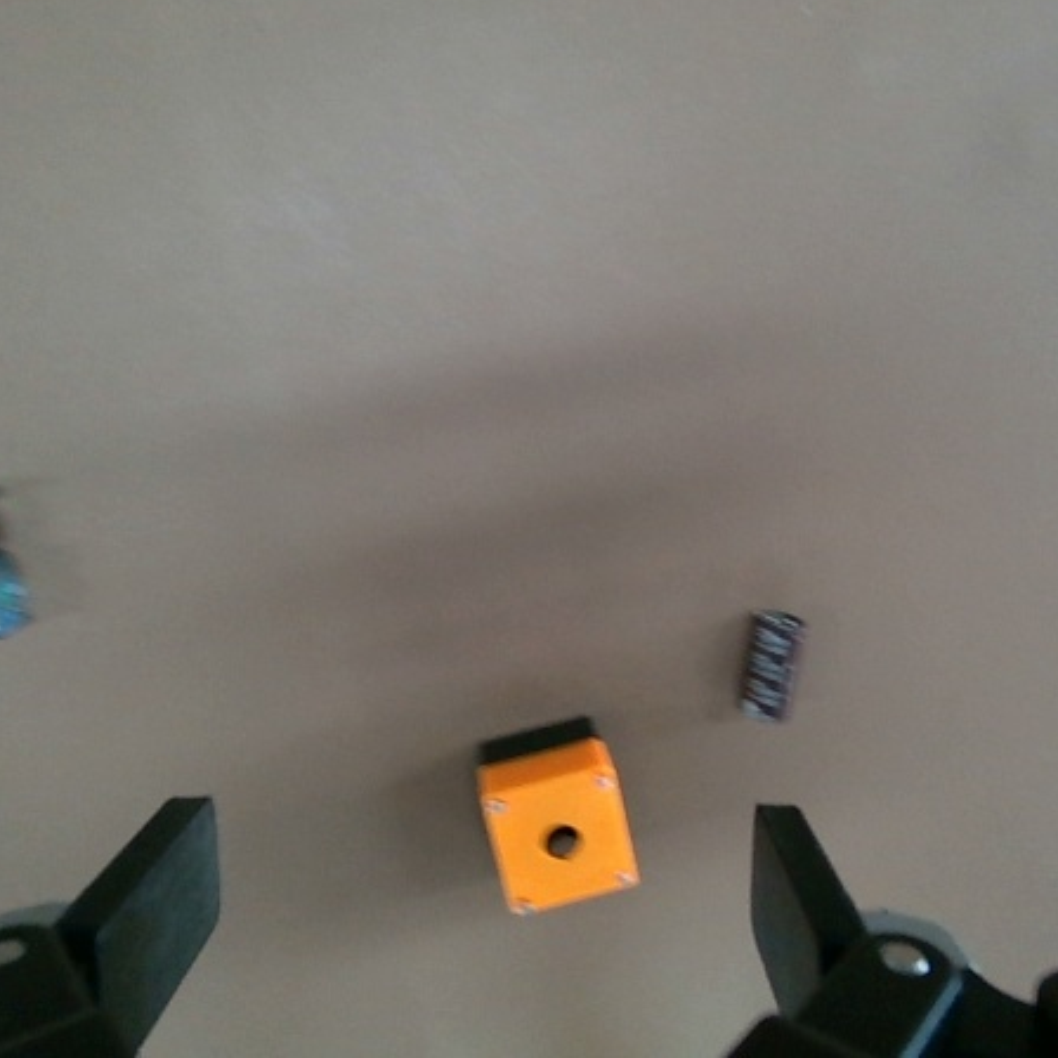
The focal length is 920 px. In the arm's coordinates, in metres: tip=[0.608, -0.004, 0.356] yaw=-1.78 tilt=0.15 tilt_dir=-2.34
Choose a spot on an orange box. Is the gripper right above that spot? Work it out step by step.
Orange box: at (551, 787)
Spot straight below the gripper: (447, 480)
Offset right in the image ≈ 0.049 m
Offset up in the image ≈ -0.163 m
Image right, in the arm's axes = (cos(yaw), sin(yaw)) = (cos(-1.78), sin(-1.78)) = (-0.208, -0.978)
Image up, in the arm's axes = (-sin(yaw), cos(yaw)) = (0.978, -0.208)
Move = offset right × image right + offset up × image up = 0.049 × (-0.208, -0.978) + (-0.163) × (0.978, -0.208) = (-0.170, -0.014) m
Goal = tip + move = (0.608, -0.004) + (-0.170, -0.014) = (0.438, -0.018) m
Distance to move = √((-0.170)² + (-0.014)²) = 0.171 m
Lined up (within 0.02 m)? 0.171 ≥ 0.02, so no
